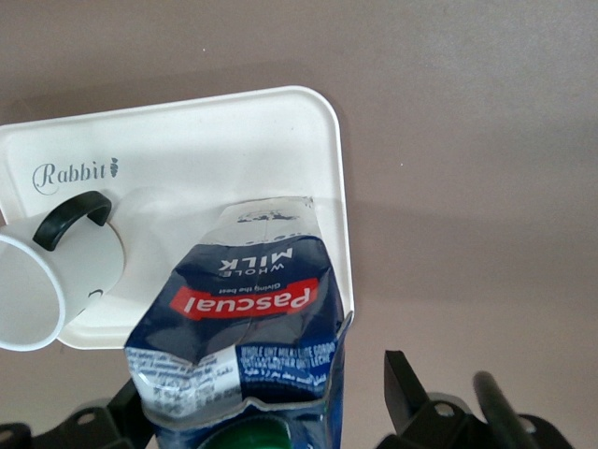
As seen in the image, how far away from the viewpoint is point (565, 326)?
309 millimetres

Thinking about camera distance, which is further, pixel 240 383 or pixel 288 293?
pixel 288 293

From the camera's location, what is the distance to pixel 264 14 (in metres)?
0.255

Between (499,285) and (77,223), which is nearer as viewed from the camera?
(77,223)

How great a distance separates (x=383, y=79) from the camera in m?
0.261

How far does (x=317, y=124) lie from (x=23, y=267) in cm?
26.4

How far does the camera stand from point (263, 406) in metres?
0.100

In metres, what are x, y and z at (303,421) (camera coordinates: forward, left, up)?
(0.101, -0.001, -0.055)

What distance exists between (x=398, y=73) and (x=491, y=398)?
0.726ft

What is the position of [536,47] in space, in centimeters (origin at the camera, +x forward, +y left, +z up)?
(24.4, -16.1, 12.2)

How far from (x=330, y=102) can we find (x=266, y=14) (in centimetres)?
7.6

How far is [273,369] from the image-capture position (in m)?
0.101

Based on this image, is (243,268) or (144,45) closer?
(243,268)

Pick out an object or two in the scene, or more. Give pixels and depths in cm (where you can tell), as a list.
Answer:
- carton (248, 328): 11.2 cm
- cup (52, 285)

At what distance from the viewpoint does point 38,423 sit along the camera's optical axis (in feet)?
1.371

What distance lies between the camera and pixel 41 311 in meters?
0.286

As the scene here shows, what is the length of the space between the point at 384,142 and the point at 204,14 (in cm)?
16.2

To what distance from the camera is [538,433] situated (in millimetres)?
92
